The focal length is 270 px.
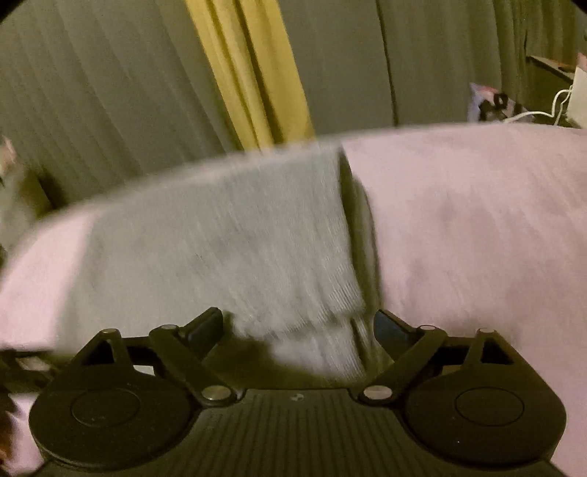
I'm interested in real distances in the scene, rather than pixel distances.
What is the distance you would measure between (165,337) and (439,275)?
8.24 inches

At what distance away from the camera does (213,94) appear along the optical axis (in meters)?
0.99

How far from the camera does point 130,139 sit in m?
1.09

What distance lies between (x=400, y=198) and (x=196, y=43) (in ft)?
3.41

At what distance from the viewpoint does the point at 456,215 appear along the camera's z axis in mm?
243

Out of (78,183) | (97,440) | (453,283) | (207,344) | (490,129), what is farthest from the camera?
(78,183)

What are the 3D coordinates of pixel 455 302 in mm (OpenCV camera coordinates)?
(128, 44, 192)

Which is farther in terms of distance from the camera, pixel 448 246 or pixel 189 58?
pixel 189 58

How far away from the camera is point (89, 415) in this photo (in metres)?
0.04

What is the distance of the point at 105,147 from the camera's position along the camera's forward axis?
3.556ft

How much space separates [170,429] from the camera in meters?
0.04

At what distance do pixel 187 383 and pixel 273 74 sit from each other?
3.841 feet

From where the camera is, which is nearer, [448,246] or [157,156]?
[448,246]

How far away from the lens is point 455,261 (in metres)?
0.21

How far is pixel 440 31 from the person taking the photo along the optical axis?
72.5 cm

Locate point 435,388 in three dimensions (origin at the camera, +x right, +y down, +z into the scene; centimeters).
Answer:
(3.4, 3.4, 5.5)

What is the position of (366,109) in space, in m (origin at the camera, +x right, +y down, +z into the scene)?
(0.290, -0.572, 1.016)

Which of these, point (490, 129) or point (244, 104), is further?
point (244, 104)

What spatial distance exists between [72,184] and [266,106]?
120.7 cm

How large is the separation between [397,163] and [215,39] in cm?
93.3

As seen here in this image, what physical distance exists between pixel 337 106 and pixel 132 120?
0.93m

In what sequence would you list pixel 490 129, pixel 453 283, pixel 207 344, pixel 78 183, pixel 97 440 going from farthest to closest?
pixel 78 183, pixel 490 129, pixel 453 283, pixel 207 344, pixel 97 440

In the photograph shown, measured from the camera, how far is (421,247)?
0.764 feet
